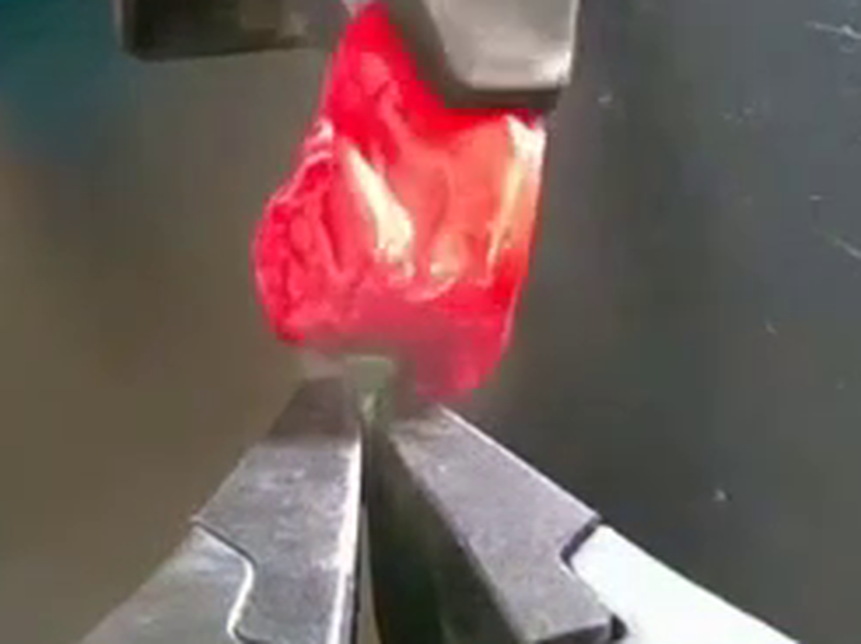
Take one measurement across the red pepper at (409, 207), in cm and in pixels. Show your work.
Real size ≈ 2.2 cm
Endpoints: (300, 159), (527, 259)
Size in pixels = √((527 - 300)² + (259 - 159)²) = 248 px
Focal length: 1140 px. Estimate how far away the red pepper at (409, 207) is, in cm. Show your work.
Depth = focal length · real size / size in pixels = 1140 · 2.2 / 248 = 10.1 cm
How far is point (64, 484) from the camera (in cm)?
27.5
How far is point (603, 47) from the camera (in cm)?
30.8
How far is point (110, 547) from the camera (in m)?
0.258
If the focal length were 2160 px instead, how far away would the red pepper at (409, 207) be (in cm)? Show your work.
Depth = focal length · real size / size in pixels = 2160 · 2.2 / 248 = 19.2 cm
